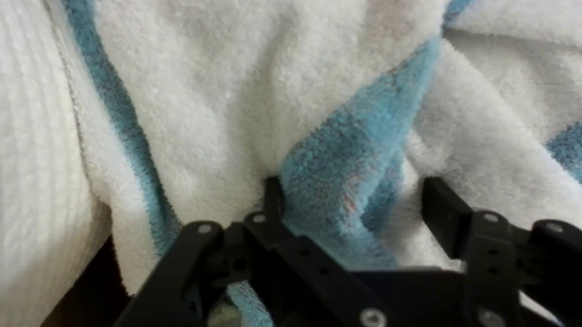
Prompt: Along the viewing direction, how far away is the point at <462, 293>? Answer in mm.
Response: 83 mm

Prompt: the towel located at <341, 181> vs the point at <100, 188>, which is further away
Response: the point at <100, 188>

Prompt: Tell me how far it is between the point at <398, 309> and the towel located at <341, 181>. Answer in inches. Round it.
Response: 2 in

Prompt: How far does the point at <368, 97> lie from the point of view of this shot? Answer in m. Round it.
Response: 0.12 m

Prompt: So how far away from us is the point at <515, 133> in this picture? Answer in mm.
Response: 153 mm

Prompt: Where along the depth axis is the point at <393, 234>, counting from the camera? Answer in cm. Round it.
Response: 16 cm

